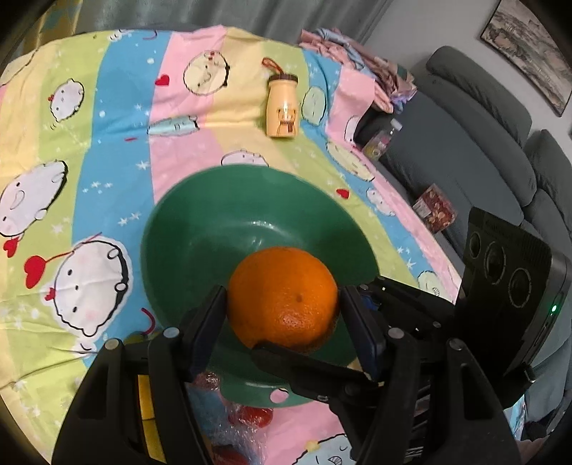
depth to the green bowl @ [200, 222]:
213 millimeters
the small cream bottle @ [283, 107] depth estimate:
385 millimeters
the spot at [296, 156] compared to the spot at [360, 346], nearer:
the spot at [360, 346]
